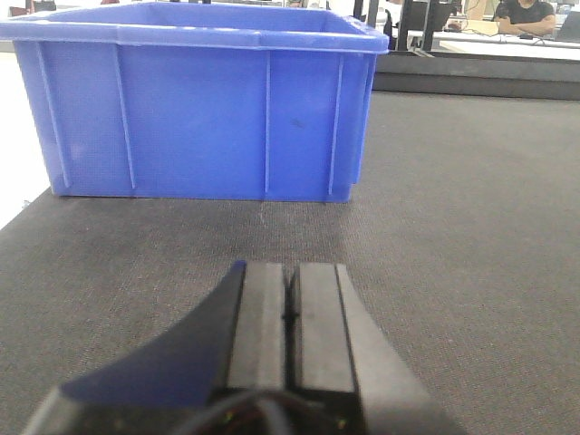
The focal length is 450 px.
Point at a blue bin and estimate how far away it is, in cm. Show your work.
Position in the image: (200, 101)
Opposite edges: (27, 96), (369, 103)
Apparent size = √((369 − 27)² + (103 − 96)²) = 342 px
True size ≈ 31.4 cm
Distance from the camera = focal length × true size / apparent size = 450 × 31.4 / 342 = 41.3 cm
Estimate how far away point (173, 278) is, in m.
0.34
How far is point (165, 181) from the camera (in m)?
0.45
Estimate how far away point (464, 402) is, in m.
0.25
